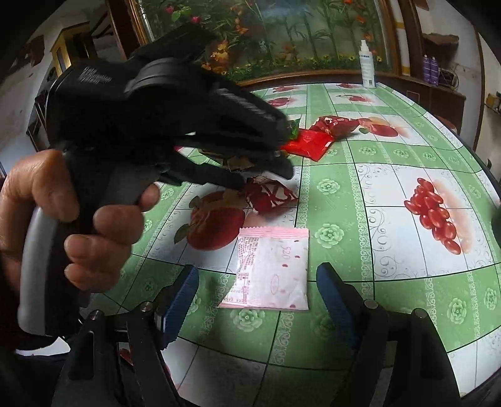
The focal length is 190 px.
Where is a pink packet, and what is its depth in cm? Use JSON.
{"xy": [275, 284], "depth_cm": 11.5}
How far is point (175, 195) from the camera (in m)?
0.236
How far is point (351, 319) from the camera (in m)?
0.063
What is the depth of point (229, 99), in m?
0.069
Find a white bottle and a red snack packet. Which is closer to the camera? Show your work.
White bottle: pixel (368, 77), depth: about 41.3 cm
Red snack packet: pixel (265, 194), depth: about 16.5 cm
Comparison: 16.5 < 41.3
Closer to the camera: red snack packet
